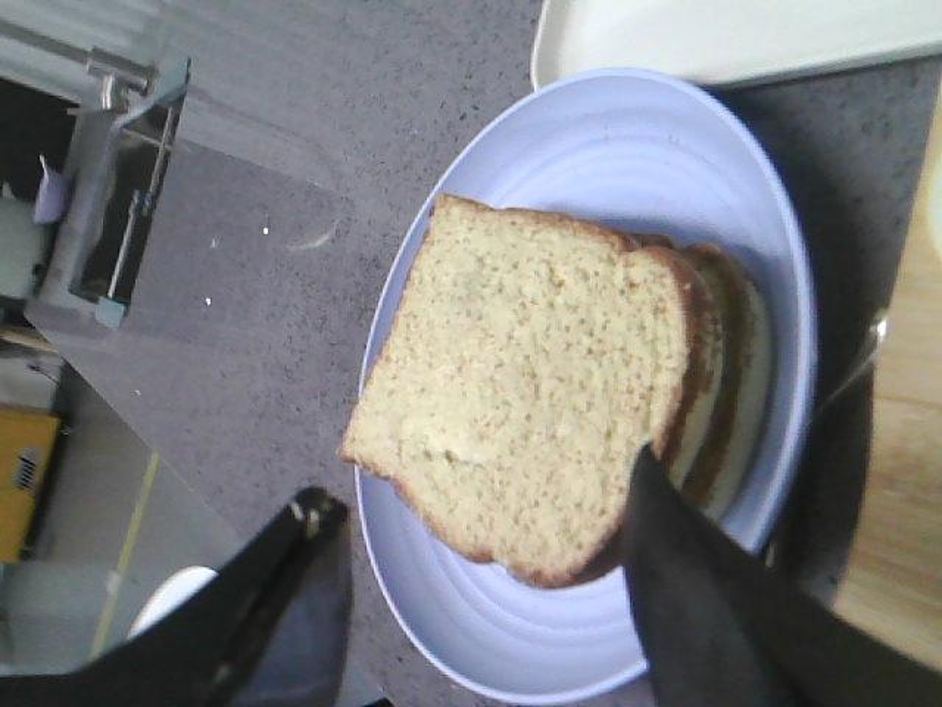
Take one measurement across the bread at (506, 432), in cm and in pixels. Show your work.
Real size ≈ 11.1 cm
Edges: (459, 551), (589, 225)
Size in pixels = √((589 − 459)² + (551 − 225)²) = 351 px
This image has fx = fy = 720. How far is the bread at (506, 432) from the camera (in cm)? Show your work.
Depth = focal length × real size ÷ size in pixels = 720 × 11.1 ÷ 351 = 22.8 cm
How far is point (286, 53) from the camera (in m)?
0.66
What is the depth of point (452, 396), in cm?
25.3
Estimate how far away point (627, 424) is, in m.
0.20
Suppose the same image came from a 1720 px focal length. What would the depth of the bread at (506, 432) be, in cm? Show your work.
Depth = focal length × real size ÷ size in pixels = 1720 × 11.1 ÷ 351 = 54.4 cm
